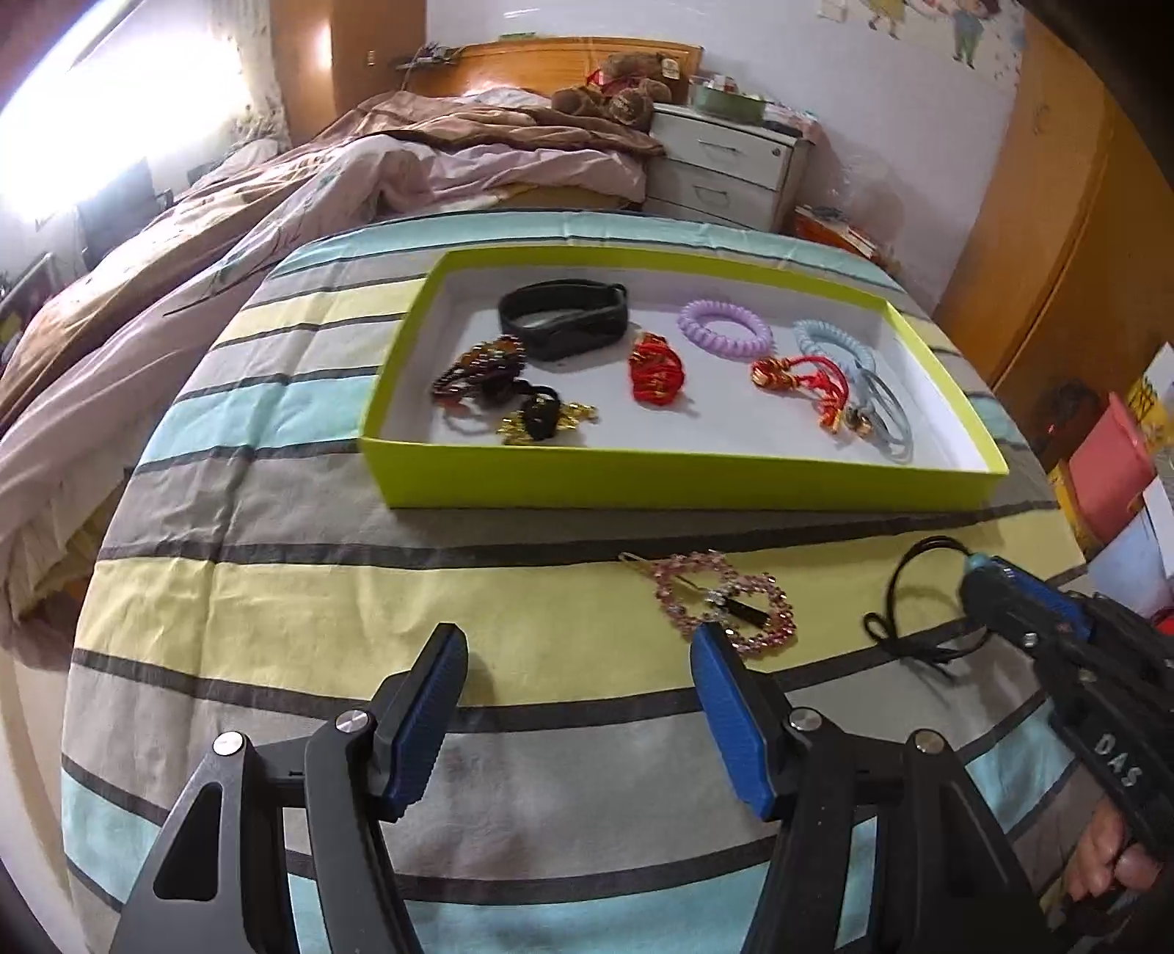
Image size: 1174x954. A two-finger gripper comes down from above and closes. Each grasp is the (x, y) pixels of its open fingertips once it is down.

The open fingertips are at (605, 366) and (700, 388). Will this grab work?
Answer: Yes

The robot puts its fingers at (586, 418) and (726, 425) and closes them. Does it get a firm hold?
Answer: No

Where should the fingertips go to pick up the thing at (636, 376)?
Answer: [[586, 370], [714, 382]]

